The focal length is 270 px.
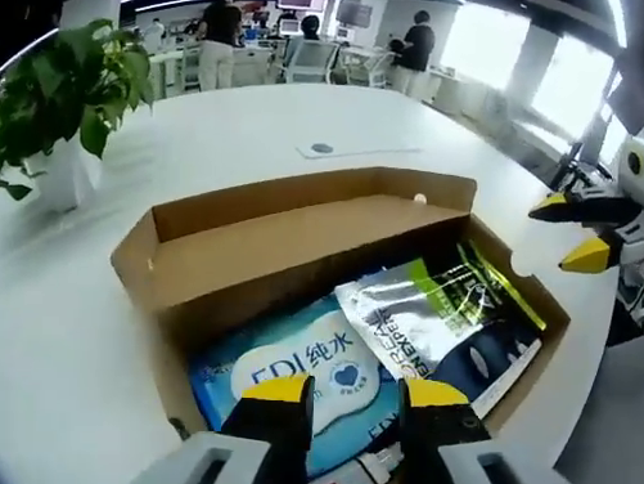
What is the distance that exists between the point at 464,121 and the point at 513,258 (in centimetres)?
450.5

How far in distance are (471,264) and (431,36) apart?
131.60 inches

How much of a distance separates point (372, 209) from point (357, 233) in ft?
0.279

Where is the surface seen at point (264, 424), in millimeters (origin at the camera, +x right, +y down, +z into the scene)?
(-20, 56, 69)

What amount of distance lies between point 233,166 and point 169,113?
0.408 m

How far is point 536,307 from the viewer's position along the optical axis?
0.611 ft

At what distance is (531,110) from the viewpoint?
286.0 cm

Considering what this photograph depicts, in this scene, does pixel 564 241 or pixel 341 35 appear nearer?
pixel 564 241

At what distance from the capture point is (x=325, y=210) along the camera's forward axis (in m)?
0.301

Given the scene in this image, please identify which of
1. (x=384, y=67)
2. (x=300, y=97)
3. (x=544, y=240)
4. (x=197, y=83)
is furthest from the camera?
(x=384, y=67)

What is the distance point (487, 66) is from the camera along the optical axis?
320.0cm

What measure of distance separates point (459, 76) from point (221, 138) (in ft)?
16.088

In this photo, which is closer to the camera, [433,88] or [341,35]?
[341,35]

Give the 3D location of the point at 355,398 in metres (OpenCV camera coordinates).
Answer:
(0.019, 0.101, 0.154)

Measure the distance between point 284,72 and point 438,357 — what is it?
2.694m

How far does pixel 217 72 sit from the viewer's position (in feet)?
6.858

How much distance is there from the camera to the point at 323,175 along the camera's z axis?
1.075ft

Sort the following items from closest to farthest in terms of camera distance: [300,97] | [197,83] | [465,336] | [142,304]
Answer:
[142,304], [465,336], [300,97], [197,83]

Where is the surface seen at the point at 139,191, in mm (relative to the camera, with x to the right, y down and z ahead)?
(-291, -81, 352)

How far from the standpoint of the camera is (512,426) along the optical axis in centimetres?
16.4

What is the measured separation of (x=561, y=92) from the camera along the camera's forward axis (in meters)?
2.339

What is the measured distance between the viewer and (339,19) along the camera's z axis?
8.371 feet

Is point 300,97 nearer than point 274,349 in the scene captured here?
No
